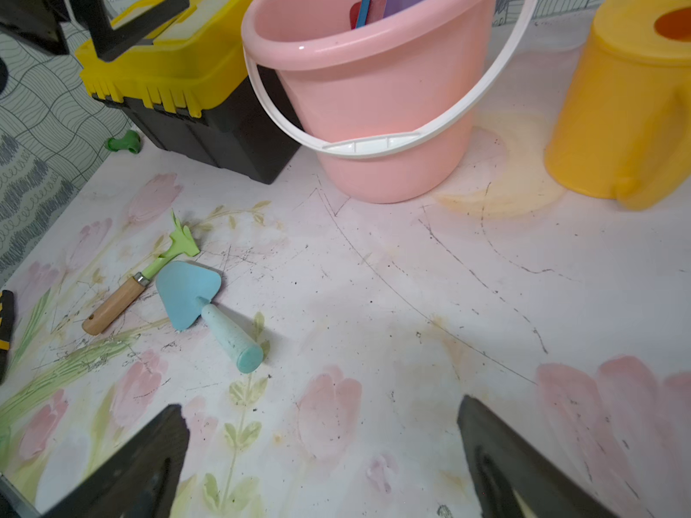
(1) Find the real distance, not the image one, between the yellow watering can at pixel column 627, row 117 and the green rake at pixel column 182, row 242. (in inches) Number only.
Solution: 18.2
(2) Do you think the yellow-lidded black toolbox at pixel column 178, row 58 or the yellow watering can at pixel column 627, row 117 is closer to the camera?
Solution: yellow watering can
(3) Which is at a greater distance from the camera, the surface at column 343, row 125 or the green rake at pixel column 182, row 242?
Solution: green rake at pixel column 182, row 242
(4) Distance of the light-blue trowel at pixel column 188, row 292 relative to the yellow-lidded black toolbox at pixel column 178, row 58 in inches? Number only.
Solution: 9.2
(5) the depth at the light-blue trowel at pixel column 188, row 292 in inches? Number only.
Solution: 13.3
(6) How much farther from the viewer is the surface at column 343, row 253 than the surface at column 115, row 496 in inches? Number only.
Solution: 10.2
